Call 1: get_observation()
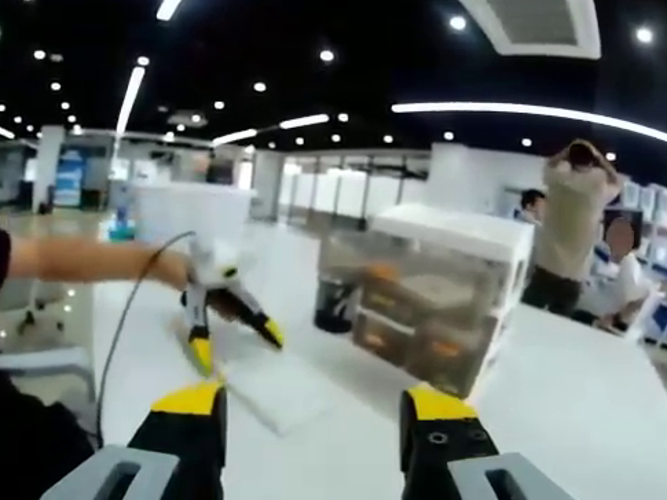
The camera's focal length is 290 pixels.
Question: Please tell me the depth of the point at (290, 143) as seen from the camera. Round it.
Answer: About 519 centimetres

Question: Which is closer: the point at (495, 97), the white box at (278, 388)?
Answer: The white box at (278, 388)

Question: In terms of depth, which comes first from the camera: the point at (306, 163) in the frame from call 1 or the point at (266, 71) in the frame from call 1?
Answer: The point at (266, 71) in the frame from call 1

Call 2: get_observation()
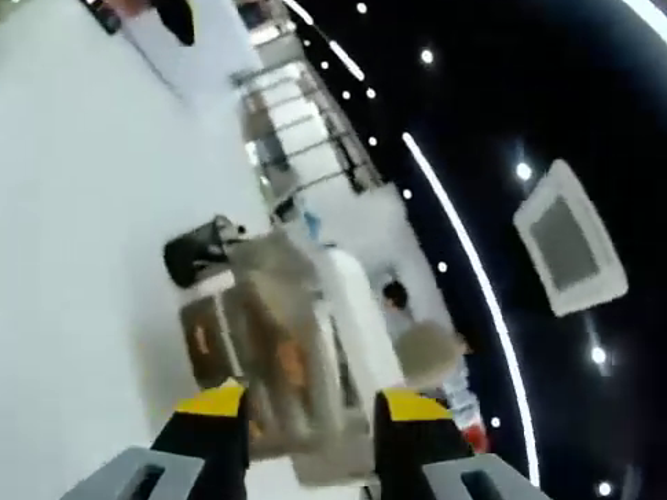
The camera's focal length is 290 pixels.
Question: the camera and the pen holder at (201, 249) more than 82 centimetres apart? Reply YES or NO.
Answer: NO

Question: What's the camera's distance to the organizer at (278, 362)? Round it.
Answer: About 21 centimetres

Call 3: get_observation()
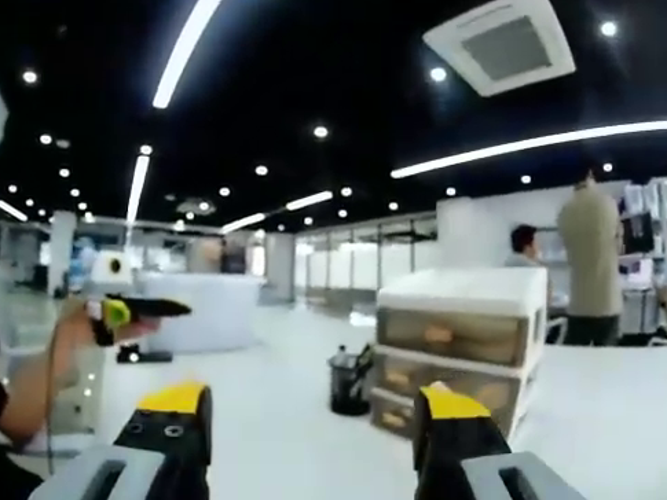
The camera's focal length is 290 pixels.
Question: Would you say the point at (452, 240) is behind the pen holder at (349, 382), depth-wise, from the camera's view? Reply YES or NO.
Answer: YES

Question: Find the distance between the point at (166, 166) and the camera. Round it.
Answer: About 395 centimetres

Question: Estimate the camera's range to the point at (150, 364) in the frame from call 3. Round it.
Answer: About 60 centimetres

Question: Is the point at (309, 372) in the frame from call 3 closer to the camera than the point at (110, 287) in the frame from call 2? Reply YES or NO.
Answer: NO

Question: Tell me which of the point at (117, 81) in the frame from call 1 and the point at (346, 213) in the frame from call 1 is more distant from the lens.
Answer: The point at (346, 213) in the frame from call 1

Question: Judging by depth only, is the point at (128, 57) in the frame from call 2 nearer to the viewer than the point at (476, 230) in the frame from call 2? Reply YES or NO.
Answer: YES

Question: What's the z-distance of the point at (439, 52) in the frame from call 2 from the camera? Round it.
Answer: About 238 centimetres

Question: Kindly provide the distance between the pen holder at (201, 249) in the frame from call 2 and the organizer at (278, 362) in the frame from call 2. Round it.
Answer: About 23 centimetres

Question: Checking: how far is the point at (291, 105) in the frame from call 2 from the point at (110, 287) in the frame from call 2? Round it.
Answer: About 580 centimetres

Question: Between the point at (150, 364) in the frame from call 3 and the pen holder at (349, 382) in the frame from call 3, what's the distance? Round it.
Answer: About 52 centimetres

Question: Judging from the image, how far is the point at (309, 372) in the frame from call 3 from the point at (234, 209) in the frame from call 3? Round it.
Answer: About 532 centimetres

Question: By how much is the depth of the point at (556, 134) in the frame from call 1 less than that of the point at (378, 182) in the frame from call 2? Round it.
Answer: 204 centimetres

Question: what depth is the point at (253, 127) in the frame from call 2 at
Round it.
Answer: About 509 centimetres

